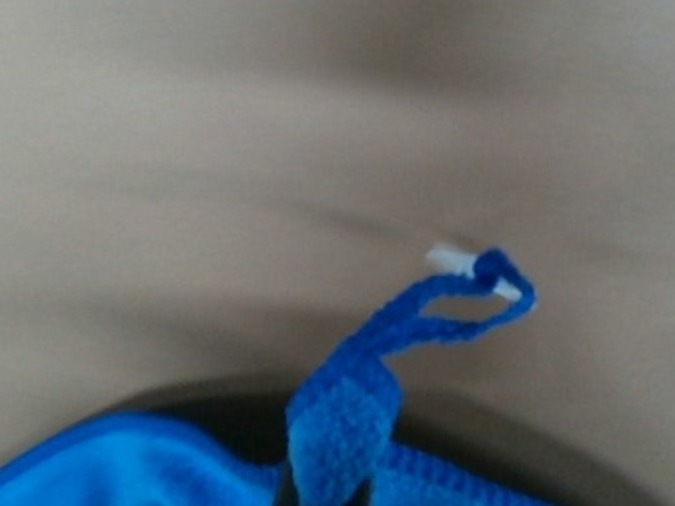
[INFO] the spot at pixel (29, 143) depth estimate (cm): 22.2
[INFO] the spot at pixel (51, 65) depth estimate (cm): 21.3
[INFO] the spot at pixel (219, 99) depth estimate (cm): 21.0
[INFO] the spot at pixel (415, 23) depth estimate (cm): 19.6
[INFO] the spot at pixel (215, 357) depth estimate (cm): 23.7
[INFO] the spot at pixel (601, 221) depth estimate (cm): 20.7
